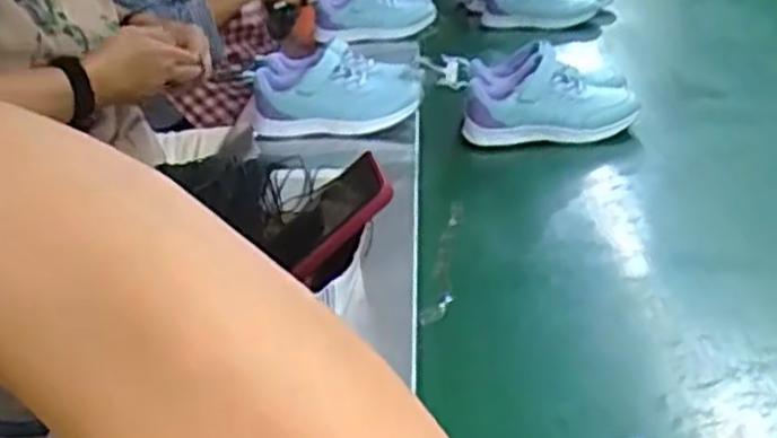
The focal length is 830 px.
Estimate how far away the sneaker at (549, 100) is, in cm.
99.6
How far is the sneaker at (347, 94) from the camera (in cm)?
99.5
